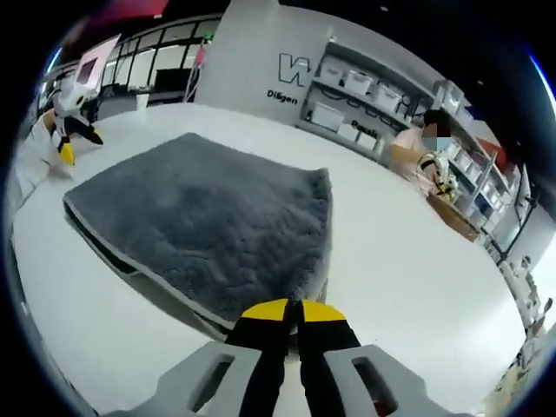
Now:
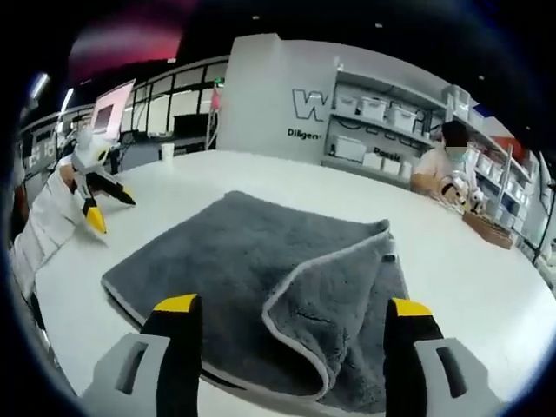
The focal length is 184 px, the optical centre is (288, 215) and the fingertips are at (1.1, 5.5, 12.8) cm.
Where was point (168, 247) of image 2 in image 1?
[121, 172]
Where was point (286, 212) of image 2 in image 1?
[230, 152]
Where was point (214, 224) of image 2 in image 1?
[162, 156]
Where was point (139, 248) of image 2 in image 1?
[97, 173]
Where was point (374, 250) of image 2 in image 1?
[305, 190]
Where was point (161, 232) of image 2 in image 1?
[118, 161]
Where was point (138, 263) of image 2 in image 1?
[94, 184]
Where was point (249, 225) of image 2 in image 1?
[192, 158]
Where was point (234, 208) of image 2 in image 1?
[184, 146]
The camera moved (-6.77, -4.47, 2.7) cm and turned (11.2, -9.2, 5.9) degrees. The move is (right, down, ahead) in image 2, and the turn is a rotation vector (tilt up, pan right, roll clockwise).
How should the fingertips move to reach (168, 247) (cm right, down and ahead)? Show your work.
Same point in image 1: (121, 172)
Lens distortion: too large to triangulate
Depth by eye ~ 21.7 cm
Right of the camera ~ -16.9 cm
Down from the camera ~ 4.4 cm
From the fingertips = (right, down, depth) - fingertips = (-16.9, 4.4, 21.7) - (1.1, 5.5, 12.8) = (-18.0, -1.1, 8.9) cm
Between the fingers? no
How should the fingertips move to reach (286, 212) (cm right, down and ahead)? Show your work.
Same point in image 1: (230, 152)
Lens distortion: too large to triangulate
Depth by eye ~ 37.5 cm
Right of the camera = (x - centre x) * depth / focal length = (286 - 288) * 37.5 / 184 = -0.4 cm
Down from the camera = (y - centre y) * depth / focal length = (212 - 215) * 37.5 / 184 = -0.6 cm
From the fingertips = (right, down, depth) - fingertips = (-0.4, -0.6, 37.5) - (1.1, 5.5, 12.8) = (-1.5, -6.1, 24.7) cm
Between the fingers? no
